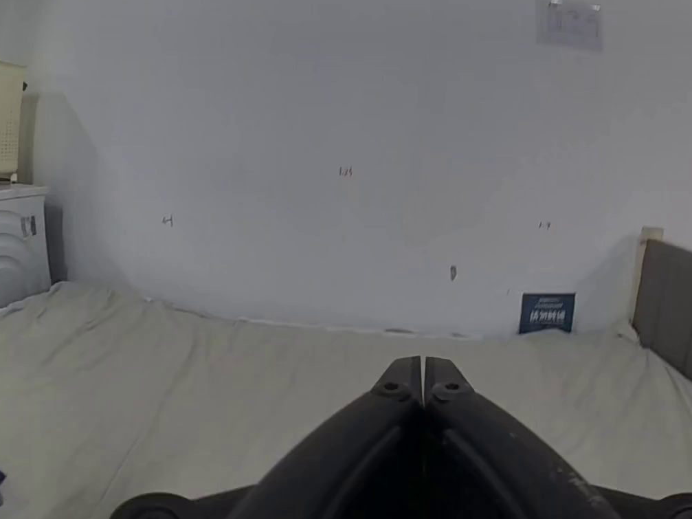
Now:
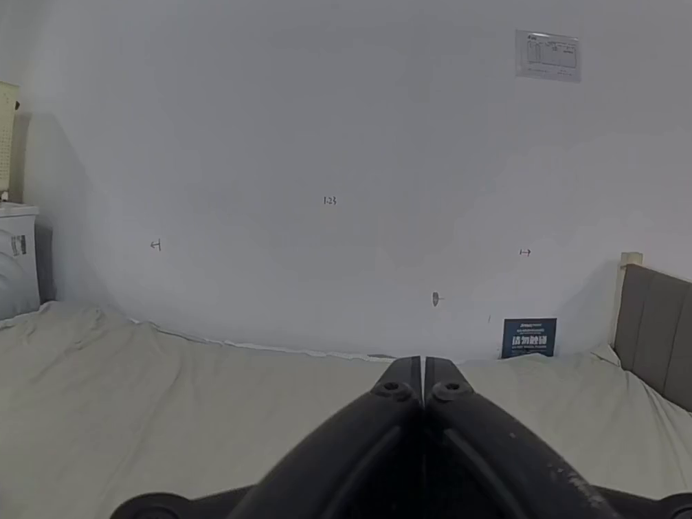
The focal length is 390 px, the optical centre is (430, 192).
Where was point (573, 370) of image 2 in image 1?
[592, 347]
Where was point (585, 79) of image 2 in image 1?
[606, 50]
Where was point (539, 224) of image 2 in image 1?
[558, 197]
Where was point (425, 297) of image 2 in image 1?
[443, 271]
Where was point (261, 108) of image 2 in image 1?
[274, 80]
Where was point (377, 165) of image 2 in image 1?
[394, 136]
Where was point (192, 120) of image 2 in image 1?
[203, 93]
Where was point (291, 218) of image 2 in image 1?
[306, 191]
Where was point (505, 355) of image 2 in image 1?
[523, 330]
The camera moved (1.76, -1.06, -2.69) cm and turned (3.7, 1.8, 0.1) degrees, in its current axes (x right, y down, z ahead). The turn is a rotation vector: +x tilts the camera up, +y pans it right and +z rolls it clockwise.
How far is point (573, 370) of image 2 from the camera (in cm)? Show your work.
In image 1: (592, 347)
Lens distortion: too large to triangulate
Depth ≈ 100.0 cm
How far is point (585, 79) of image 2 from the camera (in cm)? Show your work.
In image 1: (606, 50)
Lens distortion: too large to triangulate
Depth ≈ 120.2 cm
